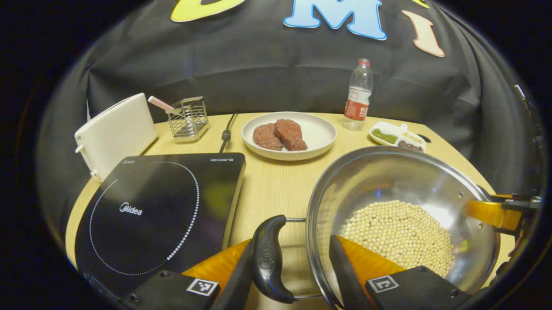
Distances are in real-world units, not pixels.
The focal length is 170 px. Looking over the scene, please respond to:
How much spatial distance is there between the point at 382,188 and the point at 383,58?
1.716 ft

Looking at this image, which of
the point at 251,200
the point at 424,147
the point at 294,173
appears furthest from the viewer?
the point at 424,147

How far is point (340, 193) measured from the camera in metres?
0.18

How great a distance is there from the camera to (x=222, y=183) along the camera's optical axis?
0.20 metres

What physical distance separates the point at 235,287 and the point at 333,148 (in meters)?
0.35

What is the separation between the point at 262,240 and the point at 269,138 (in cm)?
27.1

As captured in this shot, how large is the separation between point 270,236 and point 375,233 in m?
0.15

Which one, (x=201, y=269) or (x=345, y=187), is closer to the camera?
(x=201, y=269)

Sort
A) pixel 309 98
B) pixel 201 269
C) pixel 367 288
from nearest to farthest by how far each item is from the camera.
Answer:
1. pixel 367 288
2. pixel 201 269
3. pixel 309 98

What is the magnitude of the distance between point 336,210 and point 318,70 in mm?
475

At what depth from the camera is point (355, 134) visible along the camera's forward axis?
0.42 metres

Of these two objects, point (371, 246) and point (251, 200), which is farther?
point (251, 200)

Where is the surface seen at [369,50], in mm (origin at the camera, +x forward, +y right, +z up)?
(393, 293, 405)

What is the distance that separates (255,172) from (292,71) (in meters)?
0.38

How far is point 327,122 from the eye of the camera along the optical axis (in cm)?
40.1

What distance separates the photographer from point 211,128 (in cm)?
46.9

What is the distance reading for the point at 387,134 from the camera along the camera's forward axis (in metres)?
0.40

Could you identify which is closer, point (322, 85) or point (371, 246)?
point (371, 246)

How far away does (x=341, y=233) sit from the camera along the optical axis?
0.564 ft

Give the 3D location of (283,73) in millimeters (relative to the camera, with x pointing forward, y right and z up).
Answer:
(471, 18, 288)

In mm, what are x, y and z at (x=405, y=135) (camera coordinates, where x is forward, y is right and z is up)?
(386, 370, 75)

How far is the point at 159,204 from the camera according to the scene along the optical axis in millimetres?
170

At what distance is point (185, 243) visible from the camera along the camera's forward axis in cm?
13.0
